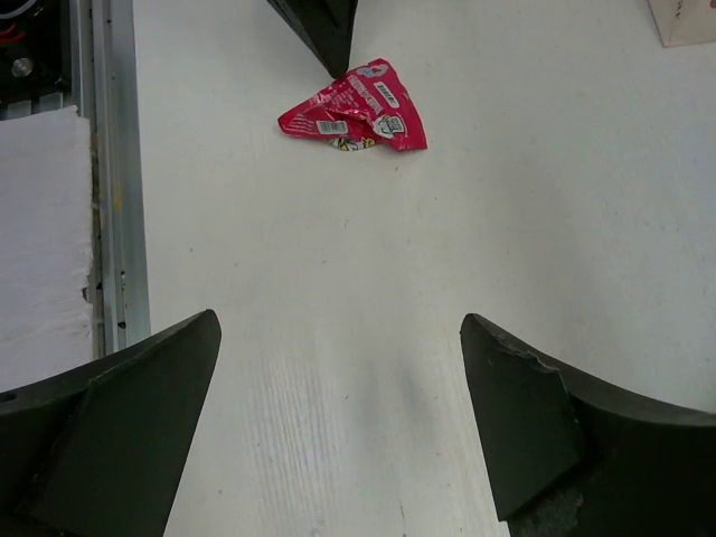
Query: What distance separates the pink packet at pixel 356,110 from the camera?
A) 0.177 meters
B) 0.094 meters
C) 0.628 meters
D) 0.333 meters
Result: D
Query: How far does the TCP still need to travel forward to reach the level of the bag at pixel 685,22?
A) 0.506 meters
B) 1.932 meters
C) 0.259 meters
D) 0.989 meters
Result: C
Query: Is the bag at pixel 685,22 positioned to the left or right of the gripper in this frame?
A) right
B) left
Result: A
Query: Sideways move to line up with the pink packet at pixel 356,110, please.
Result: 0.003 meters right.
